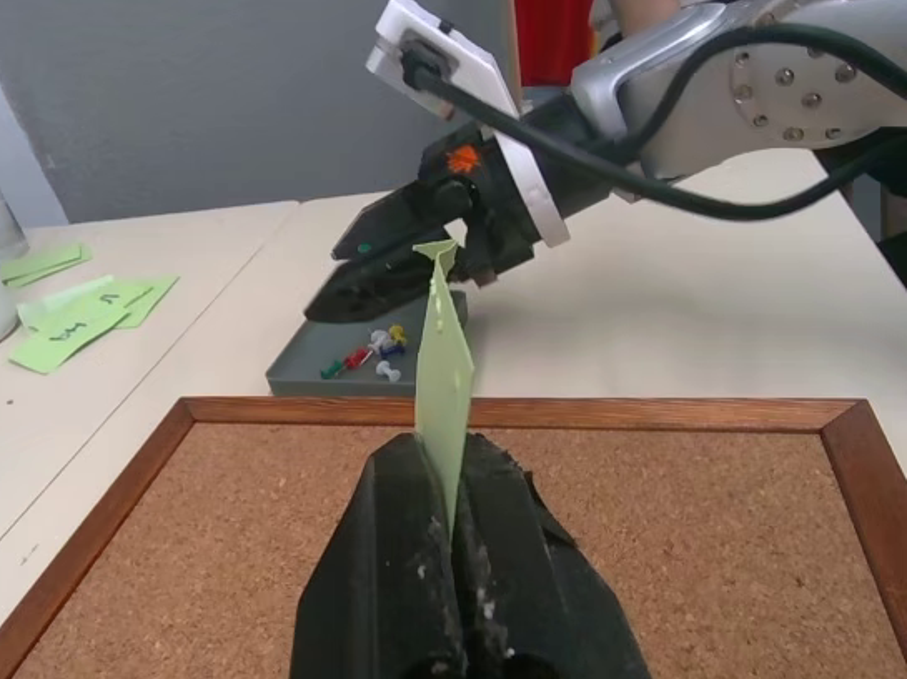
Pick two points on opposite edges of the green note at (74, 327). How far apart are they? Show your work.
Real size ≈ 8.1 cm
Edge pixels: (20, 365), (109, 303)
Size in pixels = √((109 − 20)² + (365 − 303)²) = 108 px
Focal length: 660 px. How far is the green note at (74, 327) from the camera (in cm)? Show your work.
Depth = focal length × real size / size in pixels = 660 × 8.1 / 108 = 49.5 cm
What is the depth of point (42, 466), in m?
0.343
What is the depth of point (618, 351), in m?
0.304
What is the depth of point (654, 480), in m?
0.226
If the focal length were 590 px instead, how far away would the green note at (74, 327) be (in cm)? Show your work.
Depth = focal length × real size / size in pixels = 590 × 8.1 / 108 = 44.2 cm
